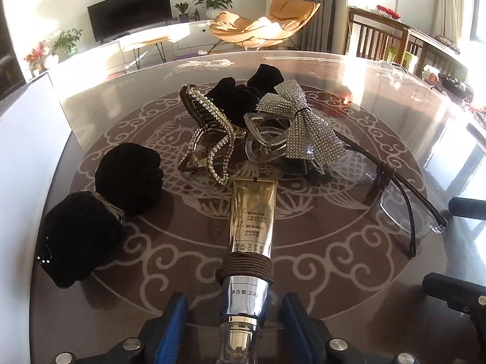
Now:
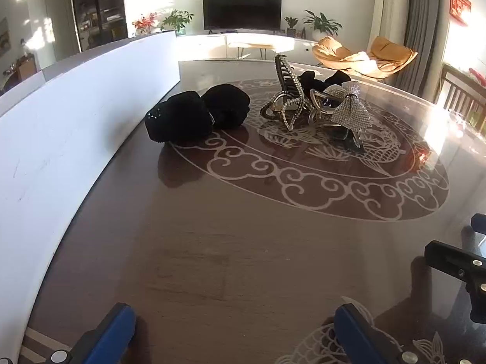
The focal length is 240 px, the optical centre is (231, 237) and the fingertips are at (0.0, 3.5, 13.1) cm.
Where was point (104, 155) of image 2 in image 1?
[19, 309]
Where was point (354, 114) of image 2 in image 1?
[316, 138]
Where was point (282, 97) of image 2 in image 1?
[202, 137]
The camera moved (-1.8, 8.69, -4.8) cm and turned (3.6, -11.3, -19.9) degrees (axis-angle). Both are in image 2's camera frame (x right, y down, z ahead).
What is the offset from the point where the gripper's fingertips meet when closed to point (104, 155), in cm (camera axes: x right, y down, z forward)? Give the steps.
Match in image 1: (19, 309)
Lens distortion: too large to triangulate
Depth by eye ~ 18.9 cm
Right of the camera ~ -11.7 cm
Down from the camera ~ -7.6 cm
Offset = (right, down, depth) - fingertips = (-11.7, -7.6, 18.9) - (0.0, 3.5, 13.1) = (-11.7, -11.1, 5.8) cm
Is that point where the fingertips would close? no
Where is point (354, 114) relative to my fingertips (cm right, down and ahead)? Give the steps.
Match in image 1: (316, 138)
Lens distortion: too large to triangulate
Depth by eye ~ 18.1 cm
Right of the camera ~ 11.5 cm
Down from the camera ~ -11.6 cm
Offset = (right, down, depth) - fingertips = (11.5, -11.6, 18.1) - (0.0, 3.5, 13.1) = (11.5, -15.1, 5.0) cm
Is that point where the fingertips would close? no
